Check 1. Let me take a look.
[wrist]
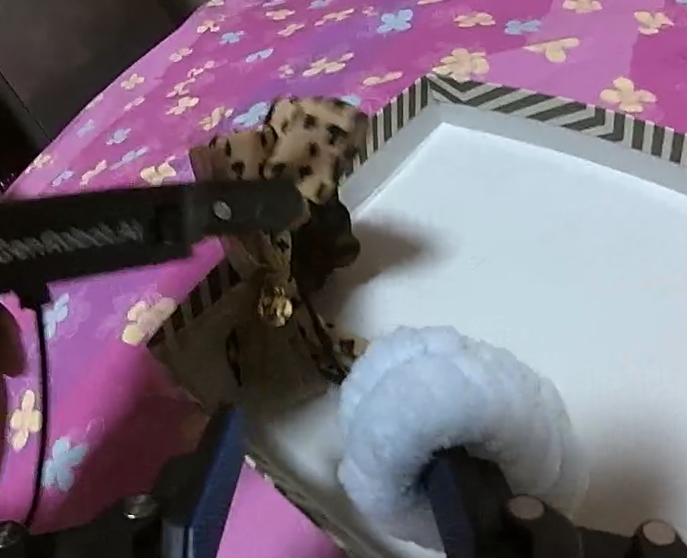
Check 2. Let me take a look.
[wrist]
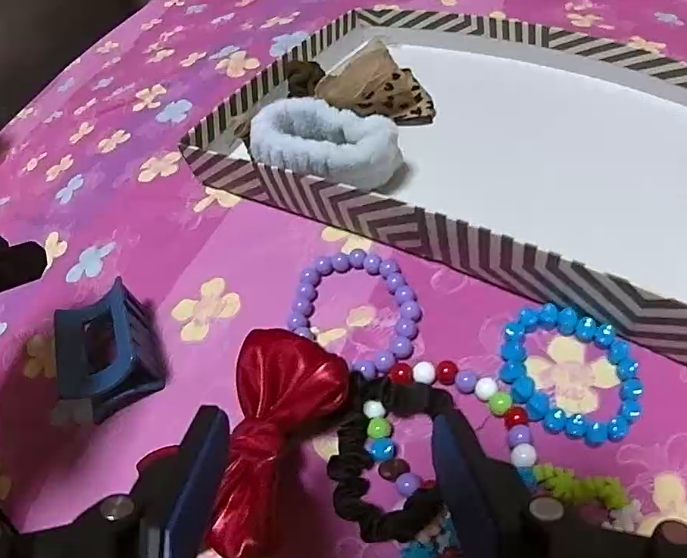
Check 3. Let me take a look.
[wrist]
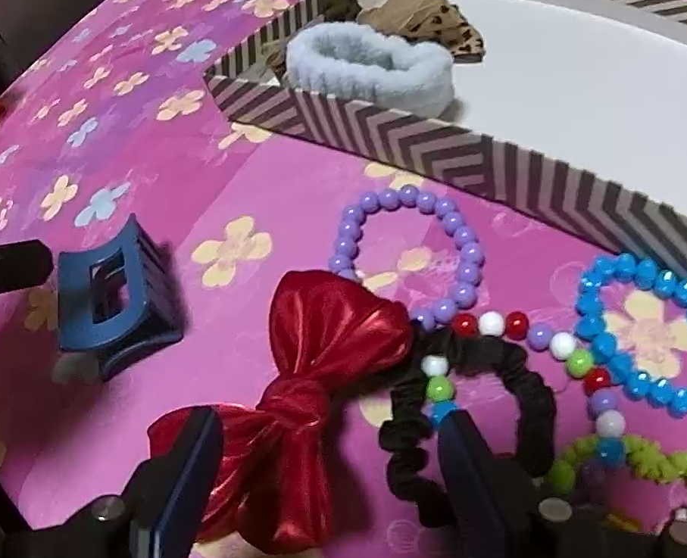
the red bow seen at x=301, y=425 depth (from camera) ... 13.3 centimetres.
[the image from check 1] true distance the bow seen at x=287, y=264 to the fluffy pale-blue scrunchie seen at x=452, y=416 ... 10.0 centimetres.
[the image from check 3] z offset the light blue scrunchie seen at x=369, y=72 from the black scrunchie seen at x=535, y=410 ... 6.7 centimetres.
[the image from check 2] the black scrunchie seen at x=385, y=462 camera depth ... 16.6 centimetres.
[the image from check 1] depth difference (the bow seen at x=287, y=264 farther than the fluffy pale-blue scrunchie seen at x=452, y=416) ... 8.3 centimetres.
